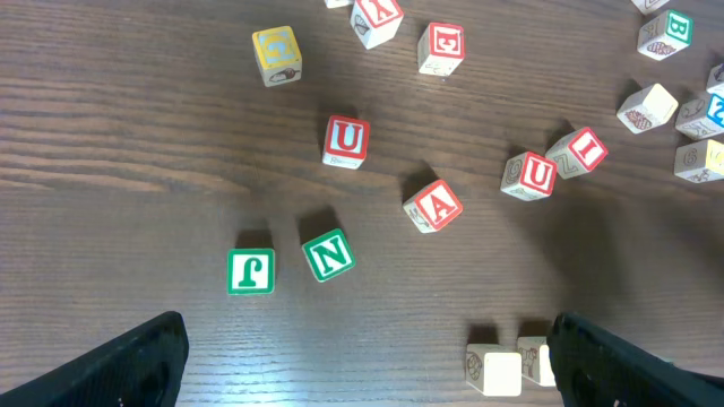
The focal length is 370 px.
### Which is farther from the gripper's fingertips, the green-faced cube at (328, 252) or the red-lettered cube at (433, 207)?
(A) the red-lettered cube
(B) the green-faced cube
A

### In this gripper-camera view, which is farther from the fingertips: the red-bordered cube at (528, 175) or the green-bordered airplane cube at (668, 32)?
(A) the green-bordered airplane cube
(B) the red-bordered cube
A

